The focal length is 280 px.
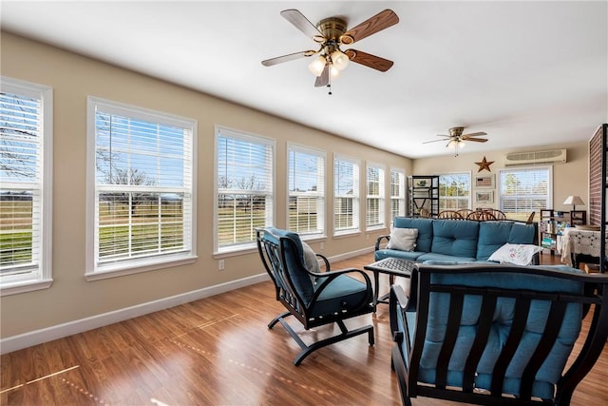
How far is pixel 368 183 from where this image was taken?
22.0 feet

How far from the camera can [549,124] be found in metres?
4.87

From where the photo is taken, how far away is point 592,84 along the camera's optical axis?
320cm

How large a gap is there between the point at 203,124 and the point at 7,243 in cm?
219

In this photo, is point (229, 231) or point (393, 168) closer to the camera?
point (229, 231)

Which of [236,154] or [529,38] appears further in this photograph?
[236,154]

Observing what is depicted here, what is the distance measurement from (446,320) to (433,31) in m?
2.20

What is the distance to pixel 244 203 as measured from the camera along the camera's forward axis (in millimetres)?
4105

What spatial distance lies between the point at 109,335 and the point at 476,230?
14.4 feet

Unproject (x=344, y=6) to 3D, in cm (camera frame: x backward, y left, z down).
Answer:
(-199, -29, -141)

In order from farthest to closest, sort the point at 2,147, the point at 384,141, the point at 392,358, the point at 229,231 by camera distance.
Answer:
the point at 384,141 → the point at 229,231 → the point at 2,147 → the point at 392,358

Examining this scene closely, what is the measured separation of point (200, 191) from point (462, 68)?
3268mm

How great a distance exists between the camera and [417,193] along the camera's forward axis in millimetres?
8406

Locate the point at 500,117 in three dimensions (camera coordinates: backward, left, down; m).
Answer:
(-4.52, -3.18, -1.39)

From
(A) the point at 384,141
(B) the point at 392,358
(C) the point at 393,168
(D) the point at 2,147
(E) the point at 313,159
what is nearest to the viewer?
(B) the point at 392,358

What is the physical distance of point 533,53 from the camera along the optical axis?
2562 millimetres

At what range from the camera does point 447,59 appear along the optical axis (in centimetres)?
271

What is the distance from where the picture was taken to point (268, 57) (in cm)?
270

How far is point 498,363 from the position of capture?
133 centimetres

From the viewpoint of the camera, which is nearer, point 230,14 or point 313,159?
point 230,14

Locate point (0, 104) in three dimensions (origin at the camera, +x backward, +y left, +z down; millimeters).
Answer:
(-2281, 2484, -808)

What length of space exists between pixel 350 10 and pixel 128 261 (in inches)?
125

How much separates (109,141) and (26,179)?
29.2 inches
